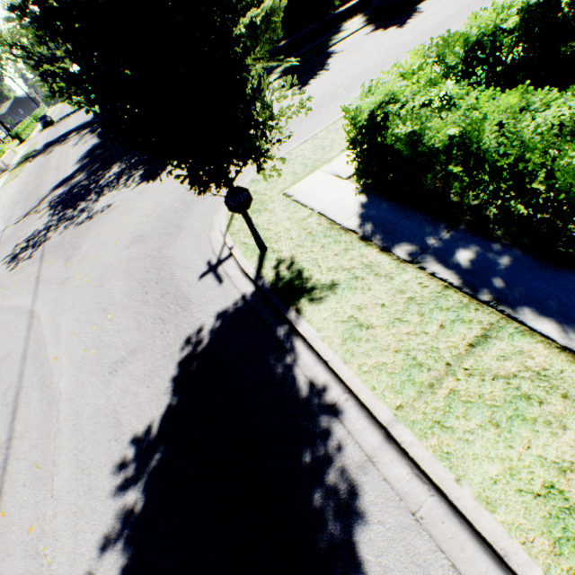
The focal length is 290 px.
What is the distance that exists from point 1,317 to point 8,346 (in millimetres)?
1958

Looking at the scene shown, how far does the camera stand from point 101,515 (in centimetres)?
389

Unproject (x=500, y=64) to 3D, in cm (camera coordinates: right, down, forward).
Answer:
(484, -506, 652)

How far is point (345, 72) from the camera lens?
12.9 meters

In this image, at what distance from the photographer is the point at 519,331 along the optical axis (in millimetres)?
3500

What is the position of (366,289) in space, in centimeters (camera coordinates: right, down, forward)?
(128, 4, 468)

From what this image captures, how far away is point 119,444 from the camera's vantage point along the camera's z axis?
14.8 feet

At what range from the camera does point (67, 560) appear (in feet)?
12.0

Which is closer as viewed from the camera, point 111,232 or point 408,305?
point 408,305

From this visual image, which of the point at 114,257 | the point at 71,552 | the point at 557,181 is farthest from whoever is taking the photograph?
the point at 114,257

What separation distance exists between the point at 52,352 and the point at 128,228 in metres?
4.71

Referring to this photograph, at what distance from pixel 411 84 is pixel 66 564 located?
30.7 ft

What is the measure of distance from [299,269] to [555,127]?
390cm

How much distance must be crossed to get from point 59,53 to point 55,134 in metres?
48.7

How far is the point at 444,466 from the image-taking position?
293 cm

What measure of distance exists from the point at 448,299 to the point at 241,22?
191 inches

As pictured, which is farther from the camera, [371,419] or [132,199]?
[132,199]

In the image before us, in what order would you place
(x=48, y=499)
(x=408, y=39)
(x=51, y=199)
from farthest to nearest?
(x=51, y=199) → (x=408, y=39) → (x=48, y=499)

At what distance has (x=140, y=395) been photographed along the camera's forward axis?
4.99 metres

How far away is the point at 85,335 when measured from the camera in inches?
262

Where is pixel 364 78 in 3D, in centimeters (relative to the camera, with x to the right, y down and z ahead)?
(308, -837, 1152)

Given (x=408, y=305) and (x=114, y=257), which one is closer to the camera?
(x=408, y=305)

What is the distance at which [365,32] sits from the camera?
16.4m
